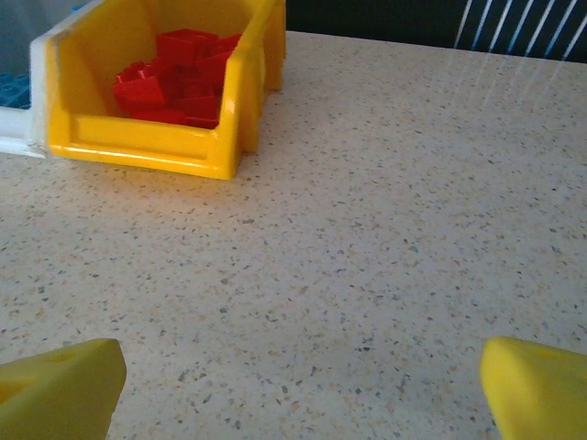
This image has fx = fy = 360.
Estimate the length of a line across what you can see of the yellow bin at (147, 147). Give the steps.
Actual size ≈ 18.3 cm
Edge pixels: (32, 89), (276, 89)
Size in pixels = 276 − 32 = 244 px
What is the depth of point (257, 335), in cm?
17.9
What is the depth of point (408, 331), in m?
0.18
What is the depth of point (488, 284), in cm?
19.7
